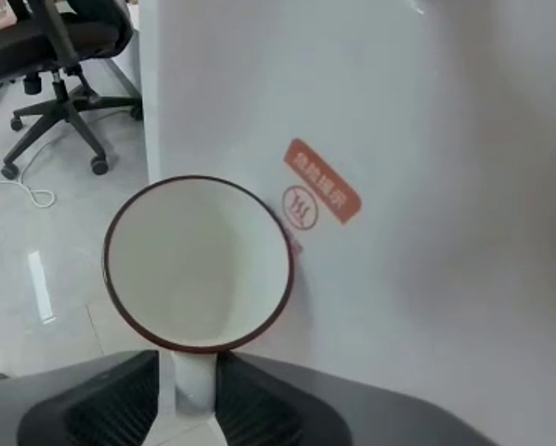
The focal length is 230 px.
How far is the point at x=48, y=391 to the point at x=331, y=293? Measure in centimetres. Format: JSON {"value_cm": 11}
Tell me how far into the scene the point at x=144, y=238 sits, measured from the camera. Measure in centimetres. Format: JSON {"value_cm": 9}
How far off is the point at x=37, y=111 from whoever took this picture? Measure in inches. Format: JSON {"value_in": 24}
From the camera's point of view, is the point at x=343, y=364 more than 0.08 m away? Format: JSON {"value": true}
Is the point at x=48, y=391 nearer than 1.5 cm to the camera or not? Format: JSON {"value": false}
